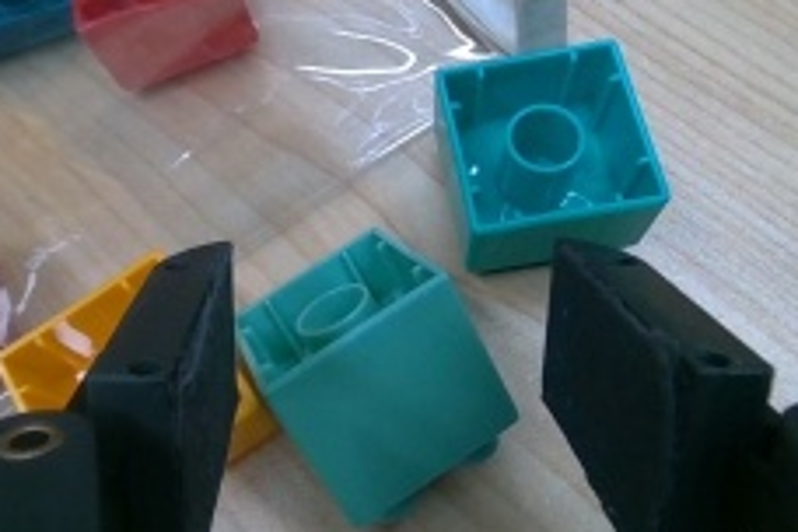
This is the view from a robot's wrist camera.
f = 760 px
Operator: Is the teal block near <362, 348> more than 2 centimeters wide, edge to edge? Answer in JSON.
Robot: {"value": true}
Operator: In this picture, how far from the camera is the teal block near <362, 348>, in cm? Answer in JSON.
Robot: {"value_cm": 10.8}
